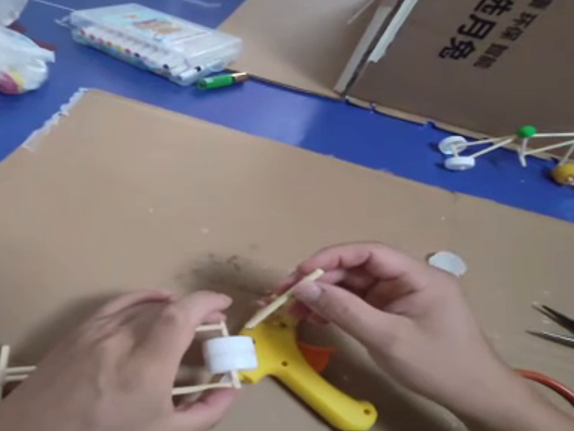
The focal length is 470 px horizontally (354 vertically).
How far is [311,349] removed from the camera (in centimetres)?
35.1

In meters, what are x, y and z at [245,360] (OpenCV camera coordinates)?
(-0.027, 0.120, 0.289)

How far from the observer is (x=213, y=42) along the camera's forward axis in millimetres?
651

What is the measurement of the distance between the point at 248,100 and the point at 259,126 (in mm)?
66

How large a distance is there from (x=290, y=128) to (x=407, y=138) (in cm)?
16.6

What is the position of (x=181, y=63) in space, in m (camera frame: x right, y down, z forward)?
(-0.142, -0.267, 0.606)

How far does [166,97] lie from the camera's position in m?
0.600

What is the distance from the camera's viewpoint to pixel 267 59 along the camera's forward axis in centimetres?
72.6

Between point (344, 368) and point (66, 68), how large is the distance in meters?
0.583

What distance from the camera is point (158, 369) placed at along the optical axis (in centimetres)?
22.0

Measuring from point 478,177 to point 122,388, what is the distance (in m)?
0.573

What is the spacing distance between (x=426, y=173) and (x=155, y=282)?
412 millimetres

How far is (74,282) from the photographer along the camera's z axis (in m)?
0.336

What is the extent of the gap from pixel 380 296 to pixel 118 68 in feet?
1.777

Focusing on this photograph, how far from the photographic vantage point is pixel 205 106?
1.996ft

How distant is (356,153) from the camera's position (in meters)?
0.622

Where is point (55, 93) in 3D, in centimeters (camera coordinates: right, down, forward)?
(-28.6, -20.0, 53.8)

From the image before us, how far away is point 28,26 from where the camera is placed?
612 mm
